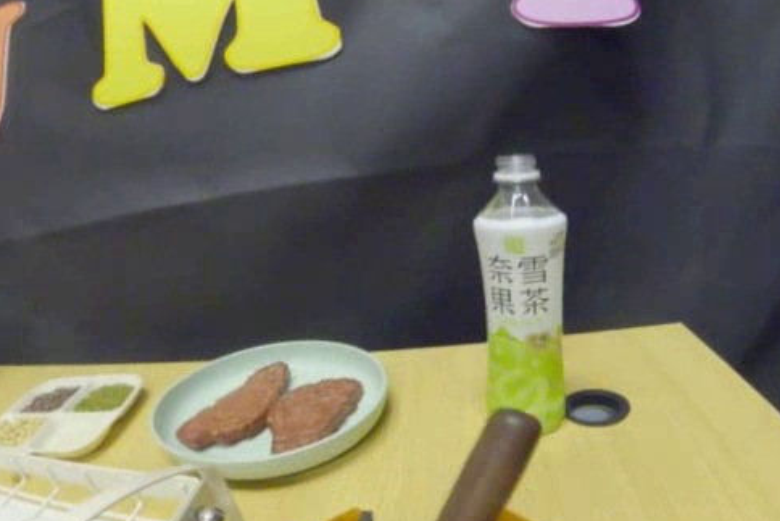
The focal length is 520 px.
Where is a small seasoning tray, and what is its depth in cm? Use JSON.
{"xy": [66, 412], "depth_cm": 41.9}
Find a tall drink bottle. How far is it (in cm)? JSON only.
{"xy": [522, 304], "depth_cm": 31.4}
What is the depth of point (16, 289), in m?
0.608
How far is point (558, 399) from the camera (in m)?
0.342
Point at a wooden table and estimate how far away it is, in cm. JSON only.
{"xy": [597, 407], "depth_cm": 36.5}
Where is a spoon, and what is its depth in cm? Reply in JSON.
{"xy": [460, 513], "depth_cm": 11.8}
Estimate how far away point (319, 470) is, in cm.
33.4
